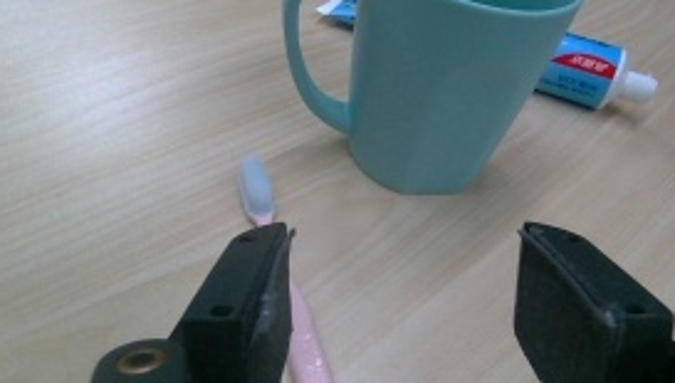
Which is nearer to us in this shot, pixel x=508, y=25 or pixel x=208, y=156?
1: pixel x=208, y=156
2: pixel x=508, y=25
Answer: 2
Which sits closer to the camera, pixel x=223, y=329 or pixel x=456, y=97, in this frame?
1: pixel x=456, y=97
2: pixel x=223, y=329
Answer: 2
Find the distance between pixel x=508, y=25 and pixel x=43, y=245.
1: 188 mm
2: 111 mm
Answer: 1
